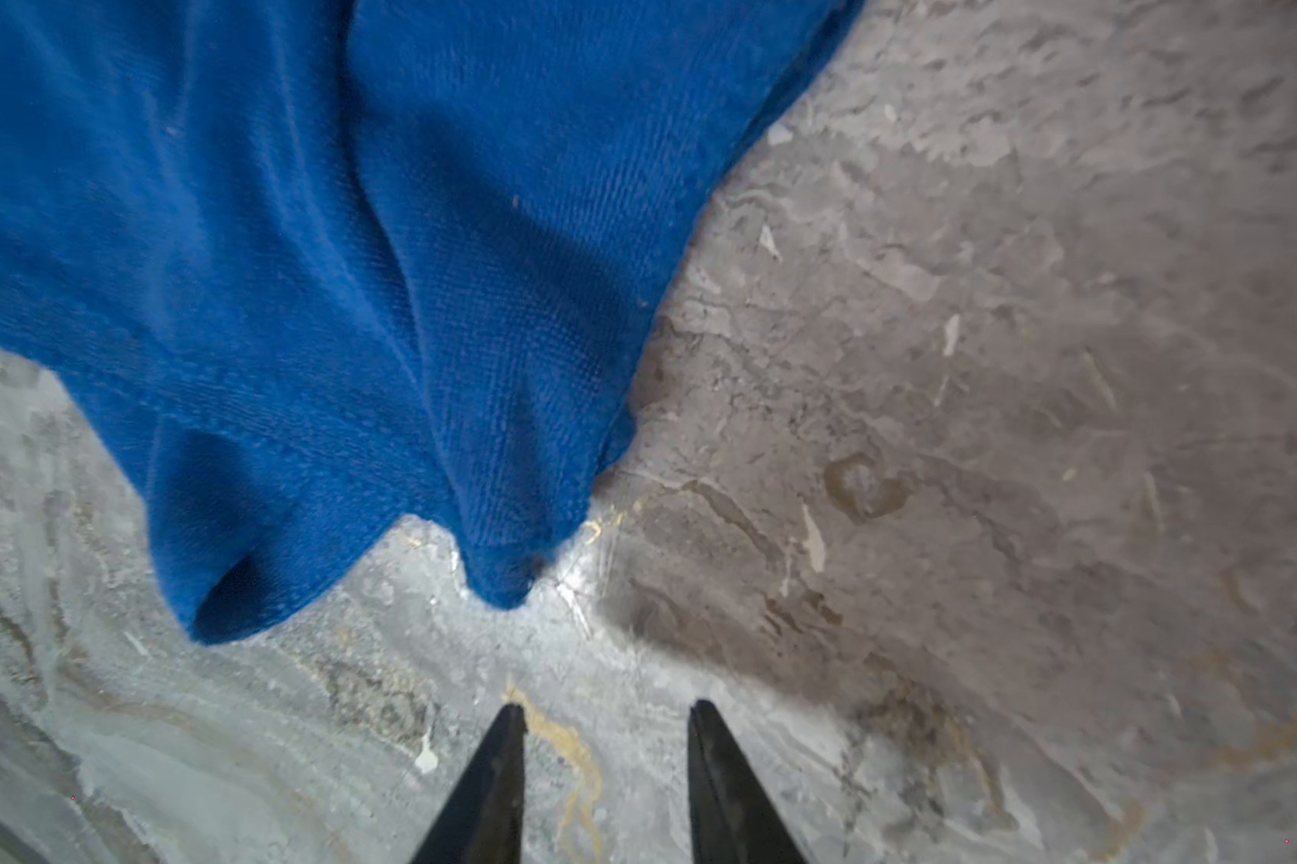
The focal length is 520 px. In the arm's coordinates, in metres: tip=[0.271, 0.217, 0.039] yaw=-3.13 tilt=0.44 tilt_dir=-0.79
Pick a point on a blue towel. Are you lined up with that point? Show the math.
Blue towel: at (324, 215)
Spot straight below the gripper: (635, 655)
Error right in the picture ≈ -0.054 m
Error up in the picture ≈ 0.088 m
Picture right, in the arm's axes = (cos(yaw), sin(yaw)) = (cos(-3.13), sin(-3.13)) = (-1.000, -0.012)
Picture up, in the arm's axes = (-sin(yaw), cos(yaw)) = (0.012, -1.000)
Move = error right · picture right + error up · picture up = -0.054 · (-1.000, -0.012) + 0.088 · (0.012, -1.000) = (0.055, -0.087) m
Target = tip + move = (0.271, 0.217) + (0.055, -0.087) = (0.326, 0.130) m
Distance to move = √(0.055² + (-0.087)²) = 0.103 m
Lined up (within 0.02 m)? 0.103 ≥ 0.02, so no
